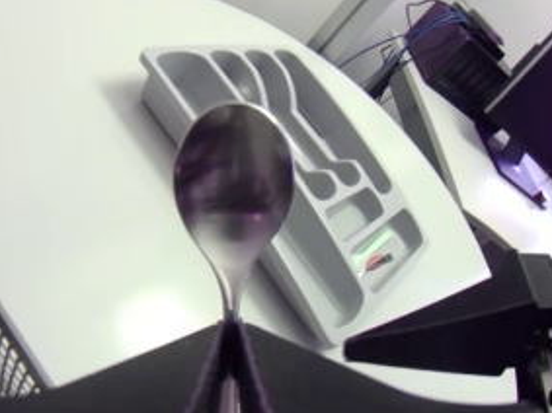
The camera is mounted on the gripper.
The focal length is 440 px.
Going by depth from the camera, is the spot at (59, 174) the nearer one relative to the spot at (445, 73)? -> yes
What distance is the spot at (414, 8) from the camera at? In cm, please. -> 133.0
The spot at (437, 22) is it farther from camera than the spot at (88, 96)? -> yes
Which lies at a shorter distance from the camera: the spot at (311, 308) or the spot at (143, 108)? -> spot at (311, 308)
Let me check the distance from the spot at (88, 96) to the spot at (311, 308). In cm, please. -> 31.5
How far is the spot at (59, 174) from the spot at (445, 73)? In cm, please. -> 111.1
